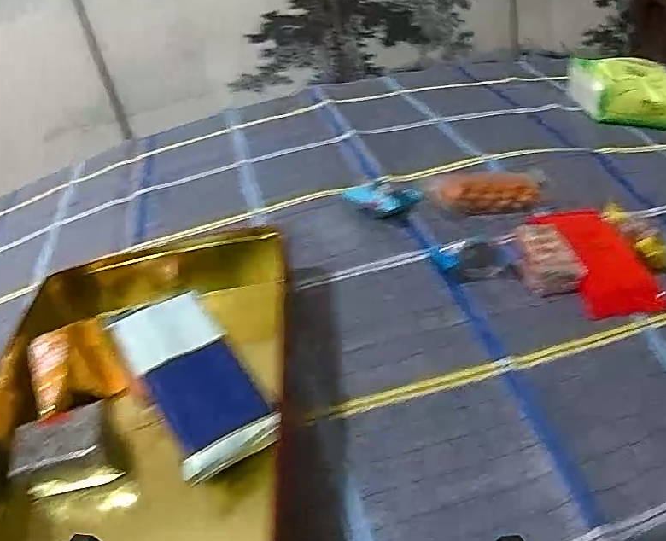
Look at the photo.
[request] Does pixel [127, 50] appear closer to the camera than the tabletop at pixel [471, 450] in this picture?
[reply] no
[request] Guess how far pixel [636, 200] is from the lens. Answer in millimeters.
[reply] 391 mm
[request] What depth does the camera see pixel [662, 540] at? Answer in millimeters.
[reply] 182 mm
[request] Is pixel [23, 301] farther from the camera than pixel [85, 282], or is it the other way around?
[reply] pixel [23, 301]
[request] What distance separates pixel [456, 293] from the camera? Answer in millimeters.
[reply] 327 mm
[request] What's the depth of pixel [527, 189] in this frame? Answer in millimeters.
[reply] 385 mm
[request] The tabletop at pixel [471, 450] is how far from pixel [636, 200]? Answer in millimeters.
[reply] 287 mm
